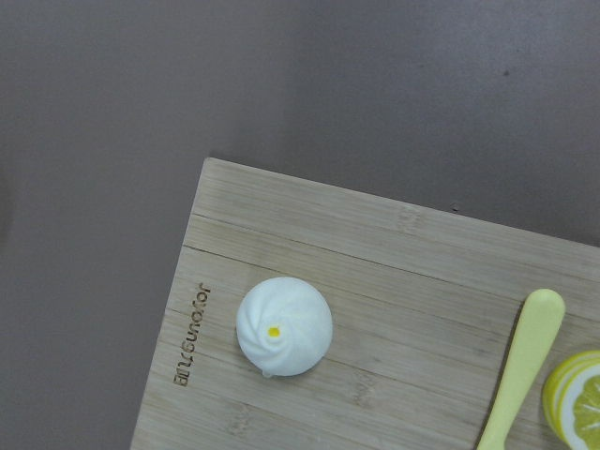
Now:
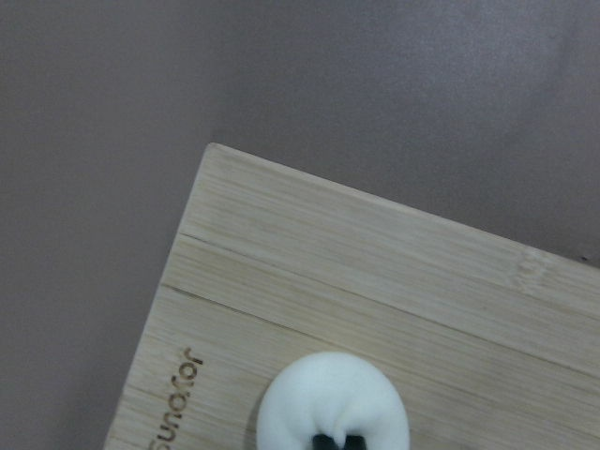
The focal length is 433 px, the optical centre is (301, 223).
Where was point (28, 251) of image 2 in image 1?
[106, 235]
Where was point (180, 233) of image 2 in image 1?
[192, 213]
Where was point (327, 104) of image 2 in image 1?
[279, 126]
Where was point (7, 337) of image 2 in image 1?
[96, 288]
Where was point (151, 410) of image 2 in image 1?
[182, 322]
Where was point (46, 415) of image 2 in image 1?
[121, 336]
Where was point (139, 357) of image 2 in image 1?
[173, 291]
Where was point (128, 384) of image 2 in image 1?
[168, 308]
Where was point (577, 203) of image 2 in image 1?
[447, 173]
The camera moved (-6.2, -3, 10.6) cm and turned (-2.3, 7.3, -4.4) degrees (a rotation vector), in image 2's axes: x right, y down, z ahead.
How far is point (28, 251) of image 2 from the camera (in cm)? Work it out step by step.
Same point in image 1: (106, 235)
Lens distortion: small
Without the rotation = (106, 235) rotated by (2.3, -7.3, 4.4) degrees = (35, 200)
Parallax in y = 200 - 251 = -51 px
Pixels from centre = 200 - 223 = -23 px
Depth = (focal length * move down - pixels from centre * move ahead) / parallax = (433 * (-3) - (-23) * 10.6) / (-51) = (-1299 - (-243.8)) / (-51) = -1055.2 / (-51) = 20.7 cm
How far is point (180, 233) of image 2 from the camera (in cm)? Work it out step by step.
Same point in image 1: (192, 213)
Lens distortion: small
Without the rotation = (192, 213) rotated by (2.3, -7.3, 4.4) degrees = (133, 184)
Parallax in y = 184 - 233 = -49 px
Pixels from centre = 184 - 223 = -39 px
Depth = (focal length * move down - pixels from centre * move ahead) / parallax = (433 * (-3) - (-39) * 10.6) / (-49) = (-1299 - (-413.4)) / (-49) = -885.6 / (-49) = 18.1 cm
